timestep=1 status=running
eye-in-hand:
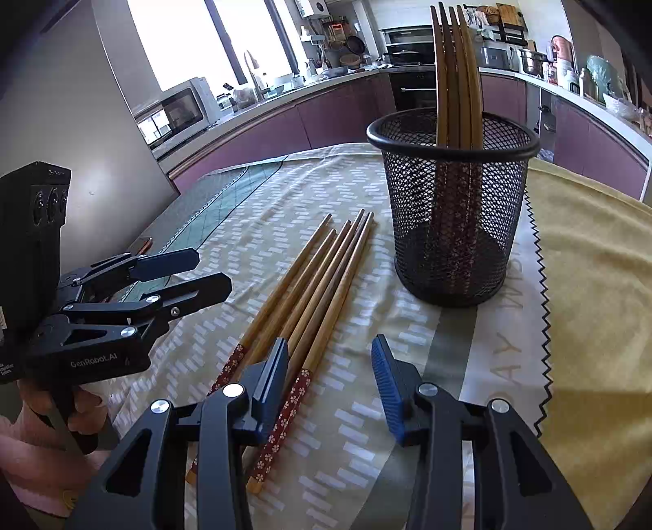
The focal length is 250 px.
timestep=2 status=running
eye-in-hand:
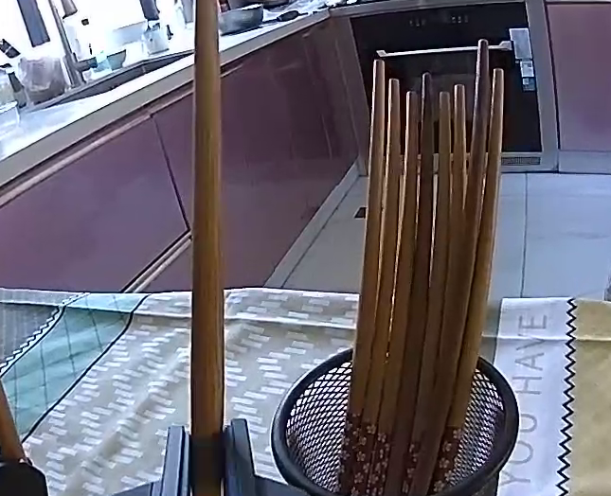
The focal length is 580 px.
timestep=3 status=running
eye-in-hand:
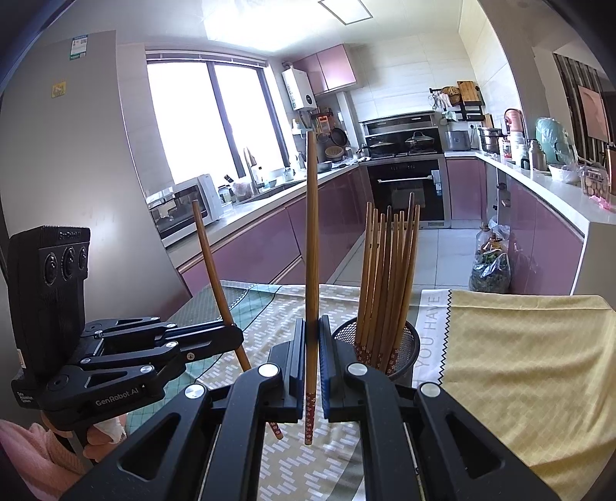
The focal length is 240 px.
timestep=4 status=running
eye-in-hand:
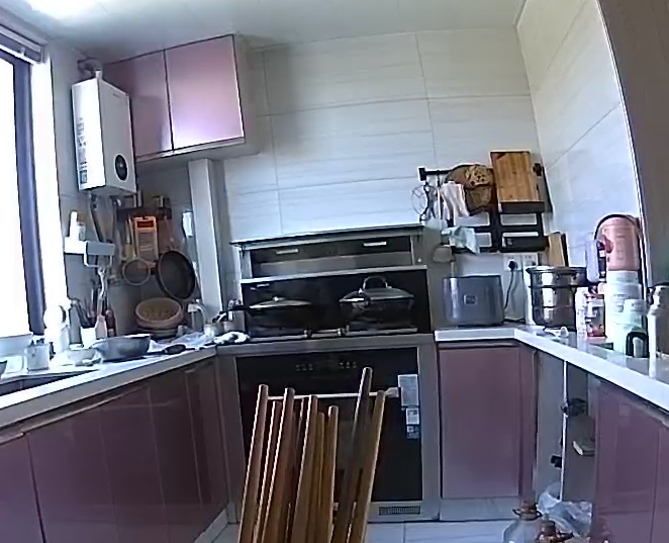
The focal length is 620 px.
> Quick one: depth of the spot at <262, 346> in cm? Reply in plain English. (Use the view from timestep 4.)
The camera is 246.4 cm from the spot at <262, 346>.
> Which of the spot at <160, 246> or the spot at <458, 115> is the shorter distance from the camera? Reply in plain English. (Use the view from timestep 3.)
That would be the spot at <160, 246>.
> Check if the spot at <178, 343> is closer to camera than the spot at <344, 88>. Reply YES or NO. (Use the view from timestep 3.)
YES
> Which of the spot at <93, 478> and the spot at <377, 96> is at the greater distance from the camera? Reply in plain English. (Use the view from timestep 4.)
The spot at <377, 96> is the farther one.
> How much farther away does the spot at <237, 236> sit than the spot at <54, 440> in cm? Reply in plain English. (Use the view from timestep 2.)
126.5 cm, approximately.
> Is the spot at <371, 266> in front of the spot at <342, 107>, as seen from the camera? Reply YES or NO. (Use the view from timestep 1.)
YES
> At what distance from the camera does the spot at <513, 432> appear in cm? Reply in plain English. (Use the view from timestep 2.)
I'd say 17.7 cm.
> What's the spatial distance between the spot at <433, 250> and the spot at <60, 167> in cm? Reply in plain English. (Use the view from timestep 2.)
My estimate is 92.5 cm.
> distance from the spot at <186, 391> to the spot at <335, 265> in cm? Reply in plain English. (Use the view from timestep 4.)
Just about 101.0 cm.
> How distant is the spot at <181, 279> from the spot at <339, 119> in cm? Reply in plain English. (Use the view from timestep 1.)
Just about 151.3 cm.
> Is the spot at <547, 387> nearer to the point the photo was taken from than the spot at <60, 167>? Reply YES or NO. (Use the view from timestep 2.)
YES
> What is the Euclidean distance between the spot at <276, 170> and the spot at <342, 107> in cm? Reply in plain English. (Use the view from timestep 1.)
Close to 137.3 cm.
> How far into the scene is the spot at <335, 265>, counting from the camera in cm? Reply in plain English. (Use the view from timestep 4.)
Roughly 292.9 cm.
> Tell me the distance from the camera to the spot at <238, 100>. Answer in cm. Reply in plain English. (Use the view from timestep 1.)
Close to 118.5 cm.
